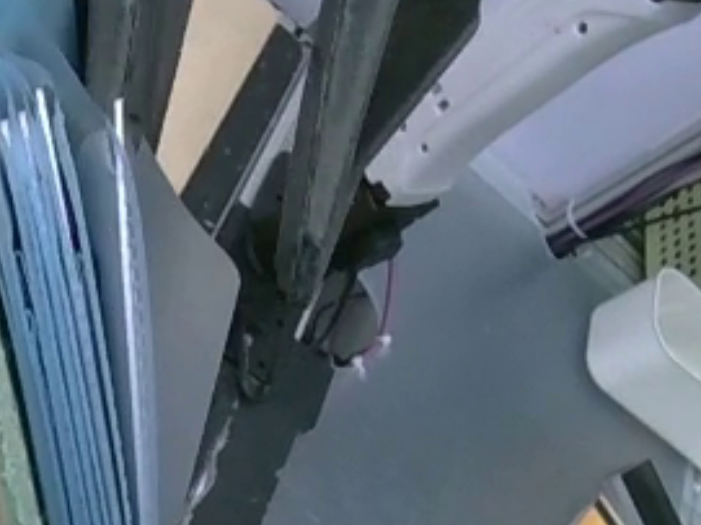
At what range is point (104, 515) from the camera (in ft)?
0.304

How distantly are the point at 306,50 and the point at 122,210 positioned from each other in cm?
82.6

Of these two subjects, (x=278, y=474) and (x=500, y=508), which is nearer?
(x=278, y=474)

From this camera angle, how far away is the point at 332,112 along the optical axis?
118mm

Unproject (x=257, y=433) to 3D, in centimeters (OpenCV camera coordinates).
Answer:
(-6.2, 11.4, 66.9)

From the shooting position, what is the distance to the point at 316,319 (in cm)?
74.9

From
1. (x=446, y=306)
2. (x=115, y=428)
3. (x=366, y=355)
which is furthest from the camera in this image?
(x=446, y=306)

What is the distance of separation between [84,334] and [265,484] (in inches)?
22.70

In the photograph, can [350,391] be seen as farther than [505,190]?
No

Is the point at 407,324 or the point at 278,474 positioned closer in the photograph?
the point at 278,474

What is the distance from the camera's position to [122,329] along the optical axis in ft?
0.334

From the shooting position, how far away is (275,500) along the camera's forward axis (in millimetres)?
654

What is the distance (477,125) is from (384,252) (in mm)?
123

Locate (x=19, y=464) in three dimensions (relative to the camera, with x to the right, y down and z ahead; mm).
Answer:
(-29, 18, 86)

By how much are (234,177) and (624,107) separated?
0.367 meters

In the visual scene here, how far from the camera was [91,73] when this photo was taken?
116 mm

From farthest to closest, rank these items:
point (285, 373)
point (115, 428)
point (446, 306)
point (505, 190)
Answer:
point (505, 190) → point (446, 306) → point (285, 373) → point (115, 428)

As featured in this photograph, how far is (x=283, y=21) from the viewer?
0.907 m

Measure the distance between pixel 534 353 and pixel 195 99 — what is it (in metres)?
0.368

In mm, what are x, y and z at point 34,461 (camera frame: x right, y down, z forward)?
(-29, 18, 88)

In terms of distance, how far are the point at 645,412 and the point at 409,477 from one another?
1.010 feet

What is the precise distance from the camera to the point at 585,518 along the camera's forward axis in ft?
2.729

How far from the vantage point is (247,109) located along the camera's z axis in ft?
2.705
